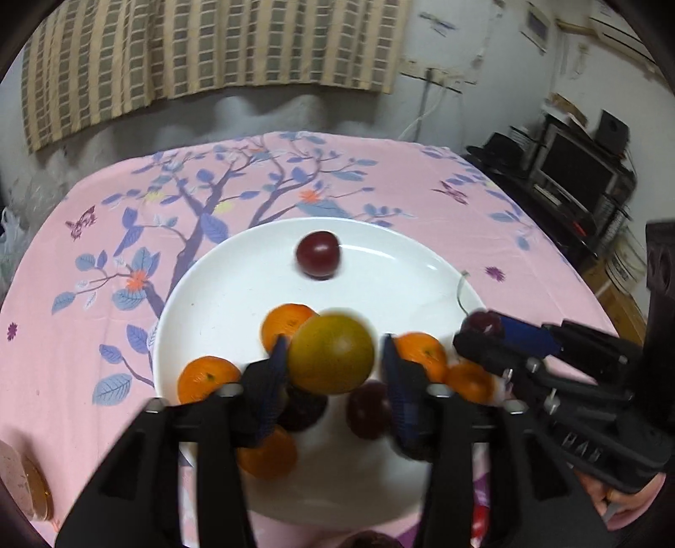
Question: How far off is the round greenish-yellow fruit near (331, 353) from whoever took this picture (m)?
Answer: 0.104

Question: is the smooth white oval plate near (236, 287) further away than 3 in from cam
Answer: yes

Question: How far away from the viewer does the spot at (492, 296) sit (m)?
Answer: 0.254

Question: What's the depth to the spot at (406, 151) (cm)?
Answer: 50.3

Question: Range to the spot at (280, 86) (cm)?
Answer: 70.8

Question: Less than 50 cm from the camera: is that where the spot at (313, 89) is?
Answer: no

